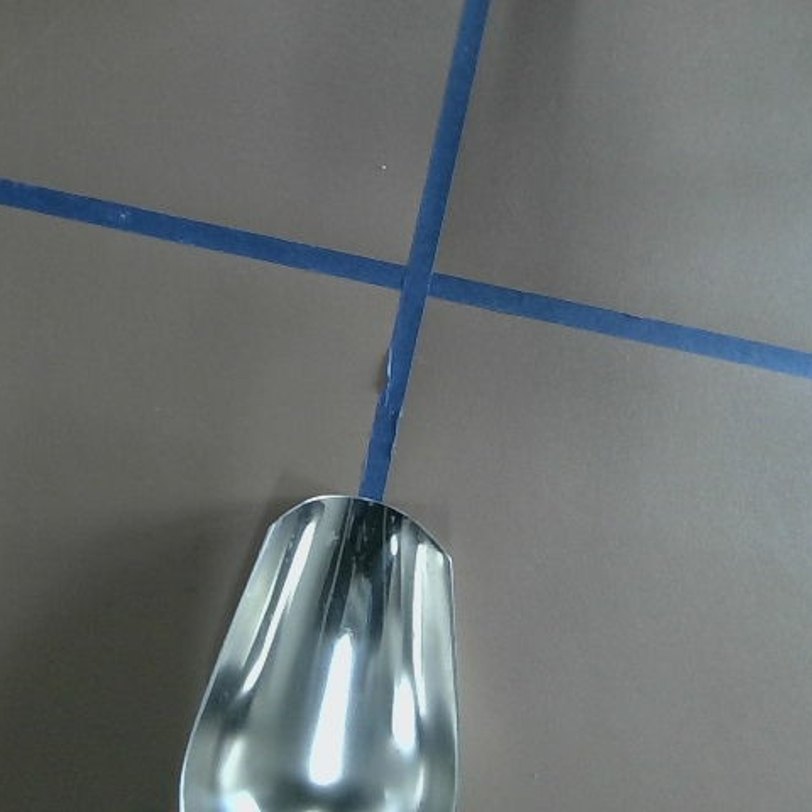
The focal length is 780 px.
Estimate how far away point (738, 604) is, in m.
0.319
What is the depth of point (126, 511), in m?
0.308
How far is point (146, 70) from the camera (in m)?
0.307
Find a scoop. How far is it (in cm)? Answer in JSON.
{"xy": [329, 714], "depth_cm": 28.5}
